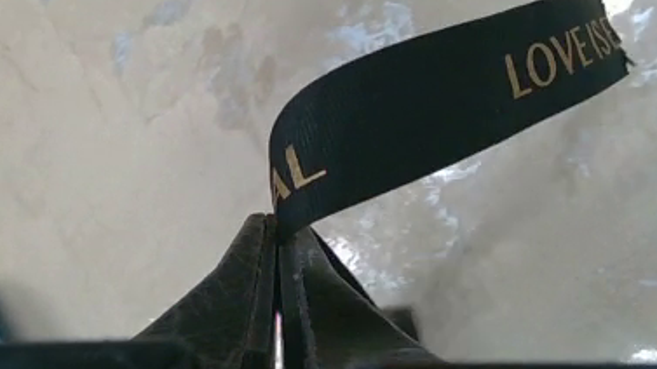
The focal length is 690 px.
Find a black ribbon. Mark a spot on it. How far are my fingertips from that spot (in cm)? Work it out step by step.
Where the fingertips would meet: pixel (279, 230), depth ≈ 14.9 cm
Black ribbon: pixel (429, 101), depth ≈ 11.9 cm
Ahead = object depth - fingertip depth = 11.9 - 14.9 = -3.0 cm
Right of the fingertips ≈ 2.6 cm
Down from the fingertips ≈ -2.6 cm
Total distance = √(ahead² + right² + down²) = √((-3.0)² + 2.6² + (-2.6)²) = 4.7 cm
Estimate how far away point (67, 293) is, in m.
0.427
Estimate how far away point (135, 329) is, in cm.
40.7
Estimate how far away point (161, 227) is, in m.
0.397
